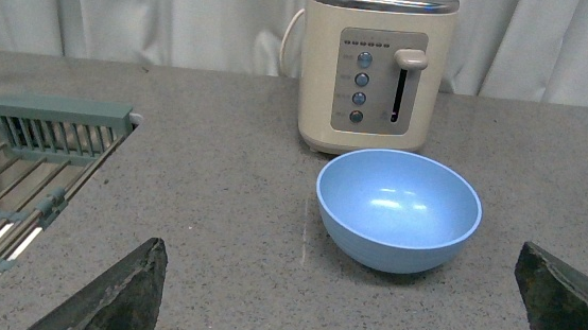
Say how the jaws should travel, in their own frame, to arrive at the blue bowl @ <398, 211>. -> Right 8.8 centimeters / down 17.0 centimeters / forward 26.1 centimeters.
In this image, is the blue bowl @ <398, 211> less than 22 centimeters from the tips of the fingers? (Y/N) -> N.
